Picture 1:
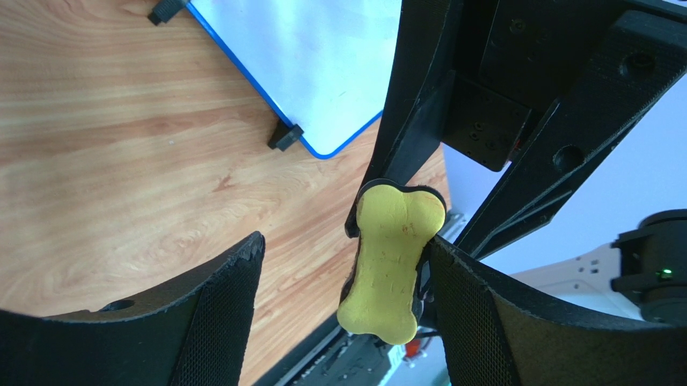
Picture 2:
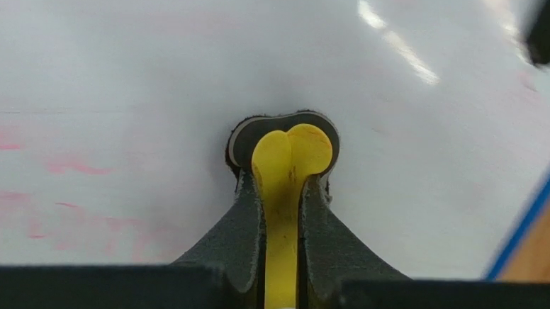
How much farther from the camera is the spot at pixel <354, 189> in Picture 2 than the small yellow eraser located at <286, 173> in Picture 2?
around 0.043 meters

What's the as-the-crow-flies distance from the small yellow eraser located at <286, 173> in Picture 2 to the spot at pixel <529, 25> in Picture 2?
around 0.089 meters

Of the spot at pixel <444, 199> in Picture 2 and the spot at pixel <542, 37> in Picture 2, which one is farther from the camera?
the spot at pixel <444, 199> in Picture 2

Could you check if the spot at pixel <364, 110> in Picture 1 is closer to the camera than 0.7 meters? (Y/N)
Y

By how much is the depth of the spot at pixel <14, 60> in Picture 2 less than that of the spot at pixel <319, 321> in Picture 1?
0.269 meters

